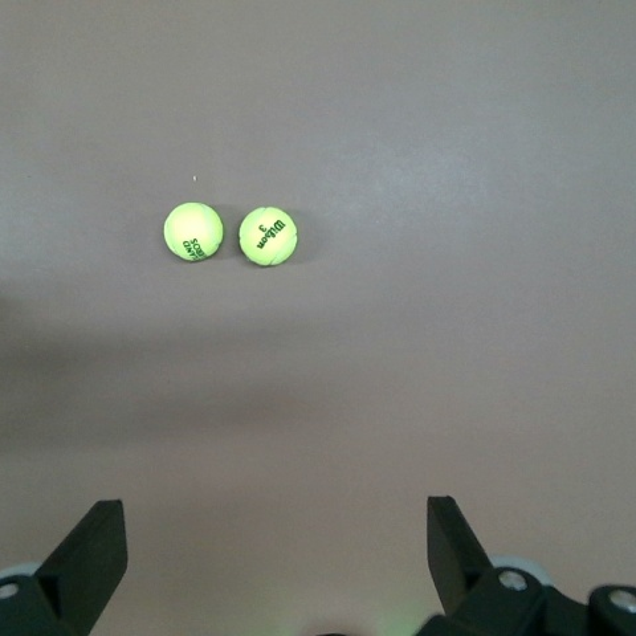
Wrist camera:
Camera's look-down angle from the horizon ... 81°
